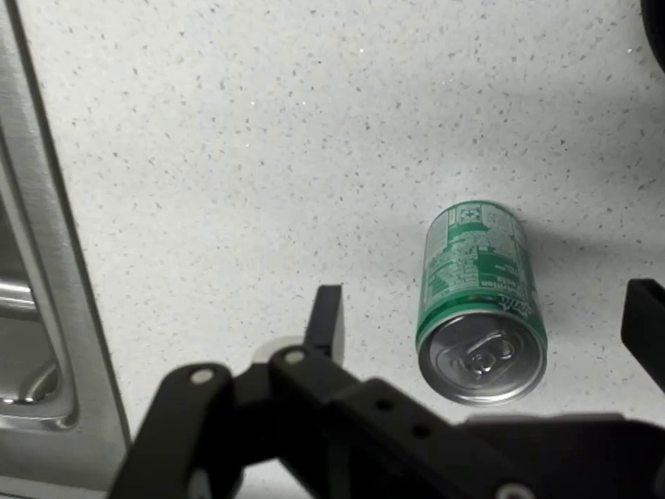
1. Estimate how far from the lens the surface at [286, 105] is. Use meters.
0.285
2. Taking depth into account, what's the distance between the surface at [562, 281] and the pull-tab lid @ [484, 358] in meters?
0.118
3. Less than 0.44 m from the camera: is that where the pull-tab lid @ [484, 358] is? (Y/N)
Y
4. More than 0.45 m between the camera and the surface at [610, 84]? (Y/N)
N
5. How far is the surface at [631, 257] from the surface at [526, 160] in meters?
0.089
6. how far is it the surface at [610, 84] to the surface at [646, 64]
Use meters.
0.018
